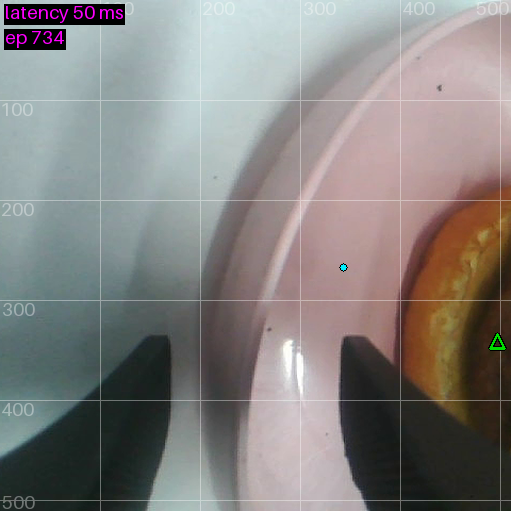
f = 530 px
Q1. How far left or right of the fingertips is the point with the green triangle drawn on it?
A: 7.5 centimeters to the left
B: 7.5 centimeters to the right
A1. B: 7.5 centimeters to the right

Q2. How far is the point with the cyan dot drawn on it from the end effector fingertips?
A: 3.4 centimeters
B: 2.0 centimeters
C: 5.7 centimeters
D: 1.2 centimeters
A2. C: 5.7 centimeters

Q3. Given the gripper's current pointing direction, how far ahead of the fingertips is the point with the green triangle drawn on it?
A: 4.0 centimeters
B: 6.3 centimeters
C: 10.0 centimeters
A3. A: 4.0 centimeters

